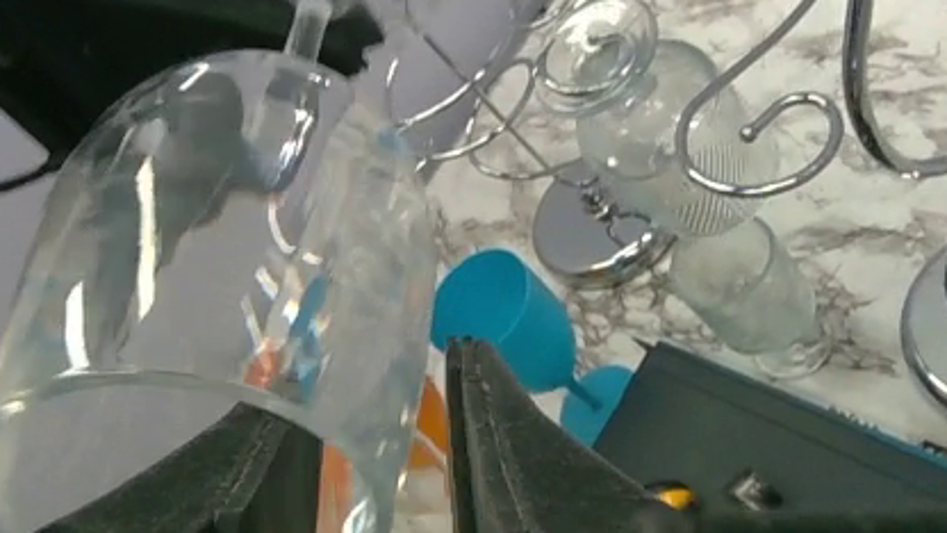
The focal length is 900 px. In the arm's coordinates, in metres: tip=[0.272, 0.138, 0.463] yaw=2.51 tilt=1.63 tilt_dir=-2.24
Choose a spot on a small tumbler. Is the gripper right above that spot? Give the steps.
Small tumbler: pixel (736, 279)
Spot straight below the gripper: below the picture
Error right in the picture ≈ -0.021 m
Error up in the picture ≈ 0.255 m
Picture right, in the arm's axes = (cos(yaw), sin(yaw)) = (cos(2.51), sin(2.51)) = (-0.807, 0.590)
Picture up, in the arm's axes = (-sin(yaw), cos(yaw)) = (-0.590, -0.807)
Move = error right × picture right + error up × picture up = -0.021 × (-0.807, 0.590) + 0.255 × (-0.590, -0.807) = (-0.134, -0.218) m
Target = tip + move = (0.272, 0.138) + (-0.134, -0.218) = (0.138, -0.080) m
Length of the move = √((-0.134)² + (-0.218)²) = 0.256 m
Lined up (within 0.02 m)? 0.256 ≥ 0.02, so no
